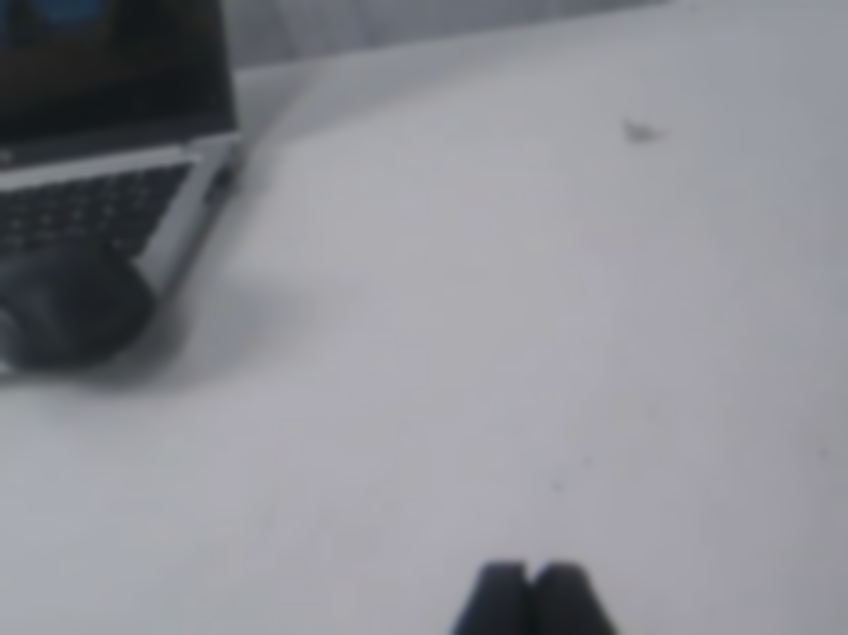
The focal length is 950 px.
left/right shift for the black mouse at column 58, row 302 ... 7.6 in left
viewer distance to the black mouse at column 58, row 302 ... 15.8 in
